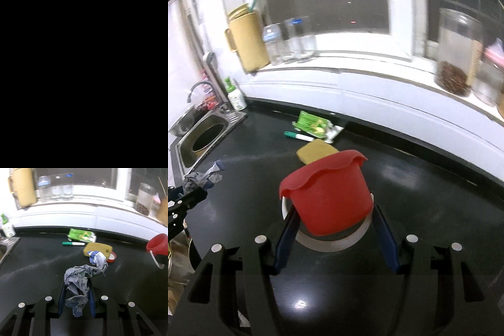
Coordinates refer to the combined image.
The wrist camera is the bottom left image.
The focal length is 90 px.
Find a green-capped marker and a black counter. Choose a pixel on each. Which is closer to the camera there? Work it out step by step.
Green-capped marker: pixel (73, 243), depth ≈ 39.9 cm
Black counter: pixel (31, 267), depth ≈ 33.3 cm
Compare the depths: 33.3 < 39.9
Answer: black counter
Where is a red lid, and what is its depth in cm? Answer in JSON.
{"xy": [112, 257], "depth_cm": 34.4}
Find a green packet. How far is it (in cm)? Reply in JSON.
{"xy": [82, 235], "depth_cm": 40.6}
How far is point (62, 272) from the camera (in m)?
0.318
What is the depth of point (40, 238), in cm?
45.6
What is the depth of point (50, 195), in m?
0.372
